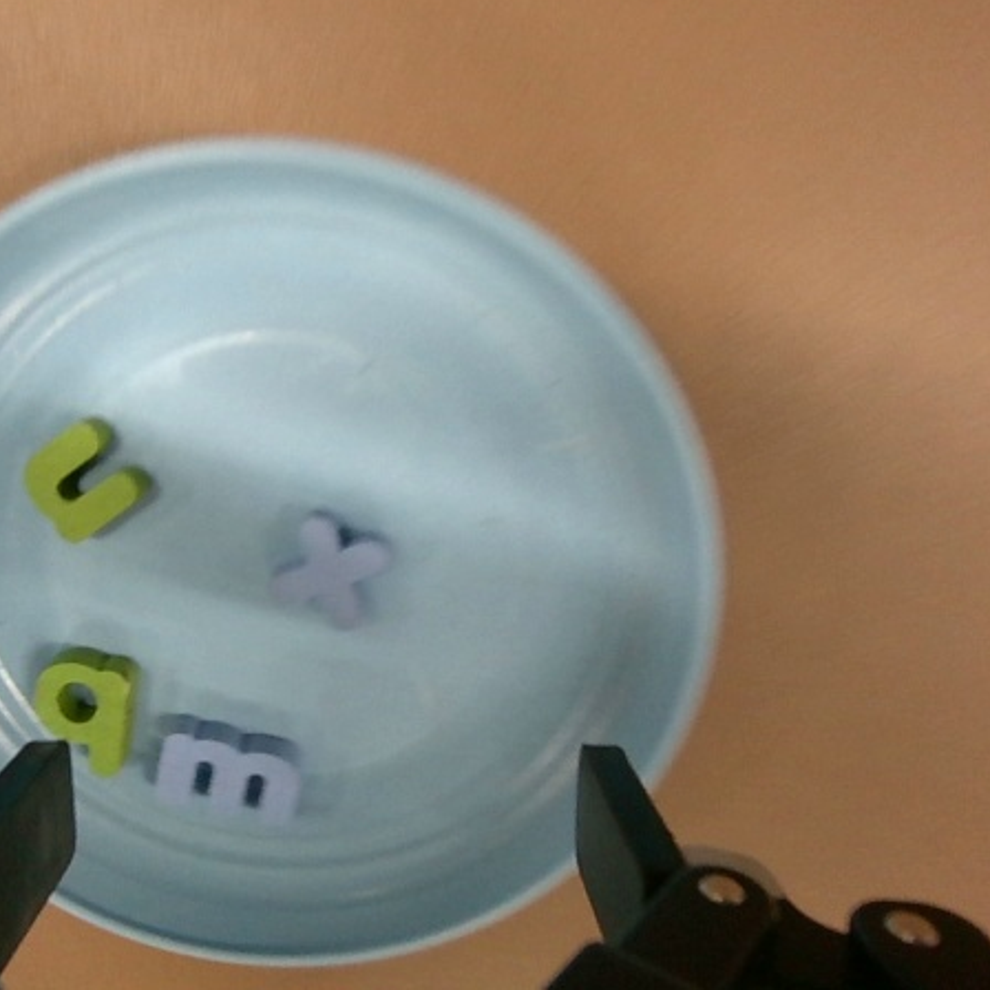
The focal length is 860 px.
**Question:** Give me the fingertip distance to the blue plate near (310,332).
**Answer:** about 0.100 metres

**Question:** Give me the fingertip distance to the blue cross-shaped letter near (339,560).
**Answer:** about 0.059 metres

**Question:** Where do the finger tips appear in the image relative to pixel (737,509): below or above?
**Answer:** below

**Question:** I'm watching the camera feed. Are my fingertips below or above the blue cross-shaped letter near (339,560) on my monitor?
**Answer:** below

